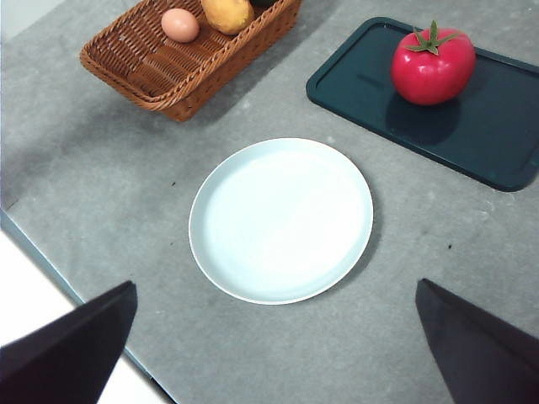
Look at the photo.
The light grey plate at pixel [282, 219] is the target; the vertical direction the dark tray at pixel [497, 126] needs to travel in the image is down.
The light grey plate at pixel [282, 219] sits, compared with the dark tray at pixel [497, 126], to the left in the photo.
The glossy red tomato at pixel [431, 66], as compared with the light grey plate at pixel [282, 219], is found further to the right in the image.
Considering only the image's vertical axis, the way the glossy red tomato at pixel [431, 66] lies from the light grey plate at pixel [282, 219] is up.
